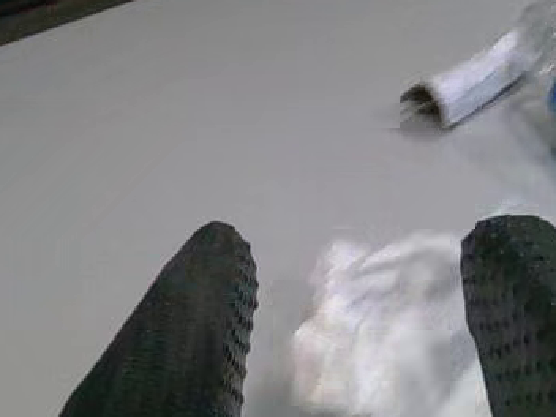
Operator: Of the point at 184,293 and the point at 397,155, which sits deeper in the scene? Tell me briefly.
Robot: Farther: the point at 397,155
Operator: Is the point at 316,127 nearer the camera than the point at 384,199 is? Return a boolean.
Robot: False
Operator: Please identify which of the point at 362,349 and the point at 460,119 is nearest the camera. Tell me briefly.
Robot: The nearer one is the point at 362,349.
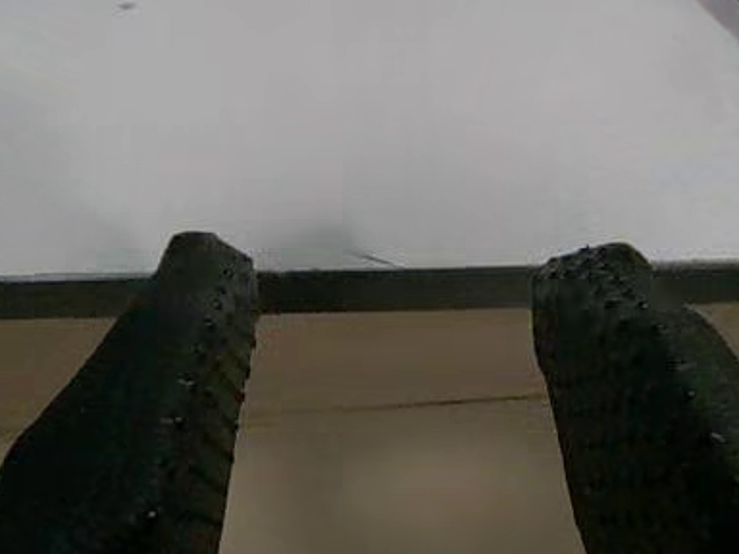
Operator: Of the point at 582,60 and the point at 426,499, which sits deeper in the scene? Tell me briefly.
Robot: Farther: the point at 426,499
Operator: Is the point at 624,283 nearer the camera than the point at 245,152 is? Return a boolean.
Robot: True
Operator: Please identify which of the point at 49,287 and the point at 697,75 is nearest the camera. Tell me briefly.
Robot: The nearer one is the point at 49,287.
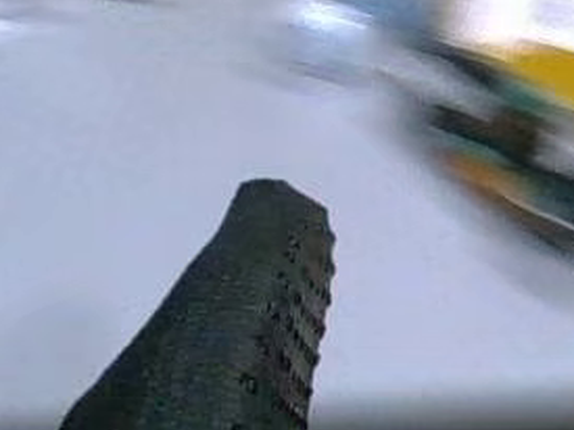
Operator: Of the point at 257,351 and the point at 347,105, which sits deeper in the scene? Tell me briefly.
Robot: Farther: the point at 347,105
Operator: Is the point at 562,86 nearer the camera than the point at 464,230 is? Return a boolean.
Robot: False
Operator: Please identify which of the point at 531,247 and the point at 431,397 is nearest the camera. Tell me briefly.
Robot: The nearer one is the point at 431,397.
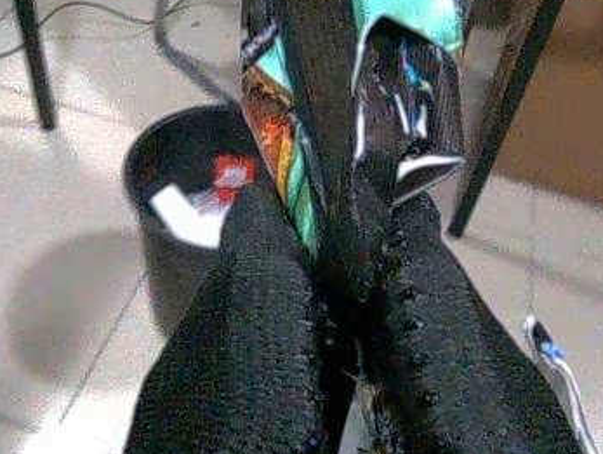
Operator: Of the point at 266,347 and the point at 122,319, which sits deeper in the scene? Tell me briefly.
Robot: Farther: the point at 122,319
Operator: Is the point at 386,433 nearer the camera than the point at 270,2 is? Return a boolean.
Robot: True
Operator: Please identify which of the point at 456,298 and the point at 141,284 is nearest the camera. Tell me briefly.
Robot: The nearer one is the point at 456,298.
